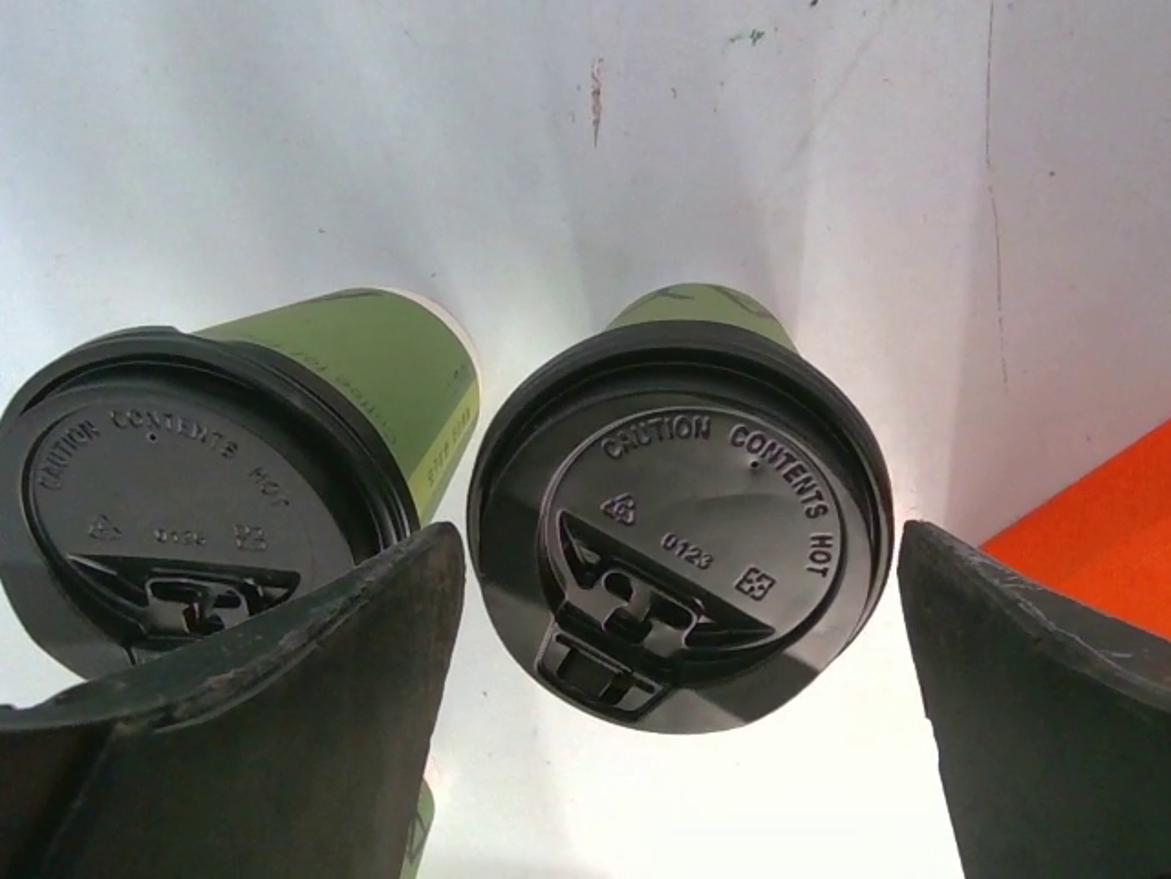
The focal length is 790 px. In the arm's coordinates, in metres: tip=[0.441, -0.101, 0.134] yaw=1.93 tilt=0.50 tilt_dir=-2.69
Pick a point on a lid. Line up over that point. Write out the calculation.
Lid: pixel (681, 526)
Where the gripper would land: (680, 532)
Gap right in the picture ≈ 0.001 m
Gap up in the picture ≈ 0.002 m
Picture right, in the arm's axes = (cos(yaw), sin(yaw)) = (cos(1.93), sin(1.93)) = (-0.352, 0.936)
Picture up, in the arm's axes = (-sin(yaw), cos(yaw)) = (-0.936, -0.352)
Move = gap right × picture right + gap up × picture up = 0.001 × (-0.352, 0.936) + 0.002 × (-0.936, -0.352) = (-0.002, 0.000) m
New position = tip + move = (0.441, -0.101) + (-0.002, 0.000) = (0.439, -0.101) m
Distance to move = √((-0.002)² + 0.000²) = 0.002 m
Lined up before moving (within 0.02 m)? 0.002 < 0.02, so yes
